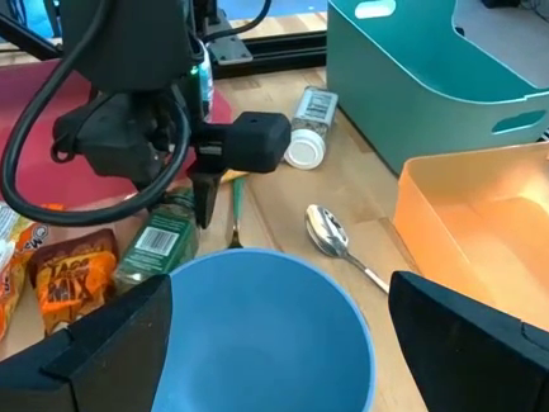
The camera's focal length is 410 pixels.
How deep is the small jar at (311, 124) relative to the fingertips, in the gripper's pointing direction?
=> 14.3 inches or so.
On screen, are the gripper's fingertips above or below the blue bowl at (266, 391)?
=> In the photo, the gripper's fingertips are above the blue bowl at (266, 391).
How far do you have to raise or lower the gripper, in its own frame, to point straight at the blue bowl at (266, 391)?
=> It's 6.2 inches down.
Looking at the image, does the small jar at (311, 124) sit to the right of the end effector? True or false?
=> True
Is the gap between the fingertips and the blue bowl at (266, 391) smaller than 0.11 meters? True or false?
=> False
